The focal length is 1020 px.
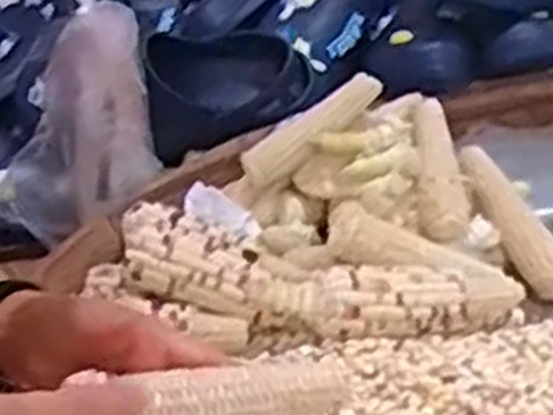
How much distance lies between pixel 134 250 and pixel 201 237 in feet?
0.22

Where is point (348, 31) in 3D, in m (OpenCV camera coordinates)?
(0.079, -0.194, 1.139)

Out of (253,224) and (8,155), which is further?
(8,155)

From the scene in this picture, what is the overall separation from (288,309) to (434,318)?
110mm

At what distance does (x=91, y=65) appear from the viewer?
86.5 centimetres

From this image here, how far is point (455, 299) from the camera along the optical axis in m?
0.78

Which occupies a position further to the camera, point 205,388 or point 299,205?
point 299,205

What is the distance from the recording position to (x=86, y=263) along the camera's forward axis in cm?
84.0

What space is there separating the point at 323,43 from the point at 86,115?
321 mm

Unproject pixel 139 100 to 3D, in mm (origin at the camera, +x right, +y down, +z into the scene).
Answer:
(-121, -94, 891)

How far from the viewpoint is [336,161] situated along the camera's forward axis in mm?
895

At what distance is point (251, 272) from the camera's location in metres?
0.80

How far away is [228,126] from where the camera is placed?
102.7cm

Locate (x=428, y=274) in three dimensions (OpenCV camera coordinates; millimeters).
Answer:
(115, 51, 798)

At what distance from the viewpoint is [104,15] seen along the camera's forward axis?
0.84 m

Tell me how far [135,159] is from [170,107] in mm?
105

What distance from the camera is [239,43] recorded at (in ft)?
3.51

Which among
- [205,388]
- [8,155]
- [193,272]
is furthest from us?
[8,155]

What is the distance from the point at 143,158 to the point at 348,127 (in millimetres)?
190

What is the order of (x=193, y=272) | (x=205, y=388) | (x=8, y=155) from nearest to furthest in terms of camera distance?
1. (x=205, y=388)
2. (x=193, y=272)
3. (x=8, y=155)

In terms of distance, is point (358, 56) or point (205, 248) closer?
point (205, 248)

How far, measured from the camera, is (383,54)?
110.4 centimetres

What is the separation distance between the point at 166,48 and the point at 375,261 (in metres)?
0.38
